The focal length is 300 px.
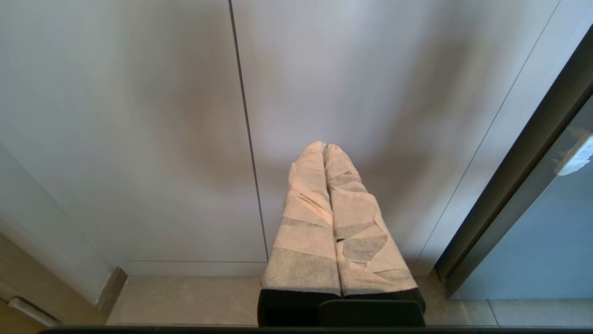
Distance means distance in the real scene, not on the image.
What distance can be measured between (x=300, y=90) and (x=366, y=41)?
125mm

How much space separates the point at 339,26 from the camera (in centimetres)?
42.4

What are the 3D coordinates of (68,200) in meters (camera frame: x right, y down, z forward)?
(-0.509, 0.066, 0.672)

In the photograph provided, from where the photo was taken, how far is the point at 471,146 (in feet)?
1.929

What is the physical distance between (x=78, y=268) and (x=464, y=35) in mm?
965

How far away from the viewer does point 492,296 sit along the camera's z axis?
0.922 metres

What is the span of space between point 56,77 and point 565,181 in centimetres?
88.0

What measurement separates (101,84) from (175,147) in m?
0.157

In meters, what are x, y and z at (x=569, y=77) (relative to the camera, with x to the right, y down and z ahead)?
(0.456, -0.155, 0.496)

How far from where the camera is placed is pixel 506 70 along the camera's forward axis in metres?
0.475

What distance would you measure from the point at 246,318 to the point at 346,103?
703 mm

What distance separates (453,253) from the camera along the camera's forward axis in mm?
866

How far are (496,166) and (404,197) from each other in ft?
0.649

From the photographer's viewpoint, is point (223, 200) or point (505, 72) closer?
point (505, 72)

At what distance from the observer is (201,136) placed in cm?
55.8

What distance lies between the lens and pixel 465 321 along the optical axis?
0.893 metres

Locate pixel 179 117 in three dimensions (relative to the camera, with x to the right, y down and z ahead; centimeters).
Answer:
(-20.2, -9.3, 52.6)

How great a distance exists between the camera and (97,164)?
23.62 inches

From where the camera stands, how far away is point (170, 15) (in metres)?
0.407

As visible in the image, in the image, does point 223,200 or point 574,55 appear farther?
point 223,200

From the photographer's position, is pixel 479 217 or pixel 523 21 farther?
pixel 479 217
